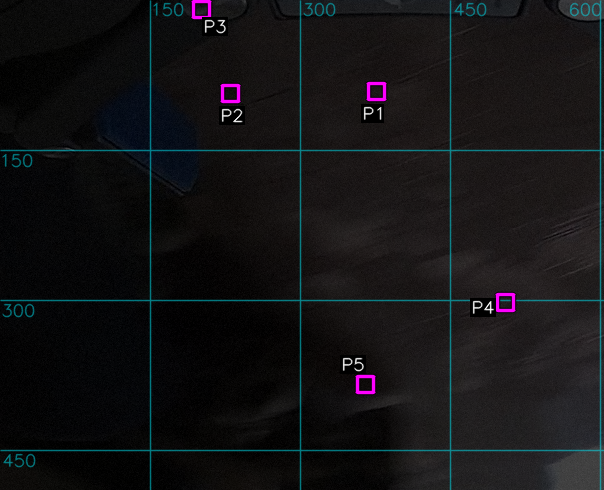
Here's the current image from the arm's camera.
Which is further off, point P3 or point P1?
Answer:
point P1
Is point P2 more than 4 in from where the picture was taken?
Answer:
yep
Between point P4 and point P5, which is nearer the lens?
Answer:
point P4
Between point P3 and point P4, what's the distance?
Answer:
8.2 in
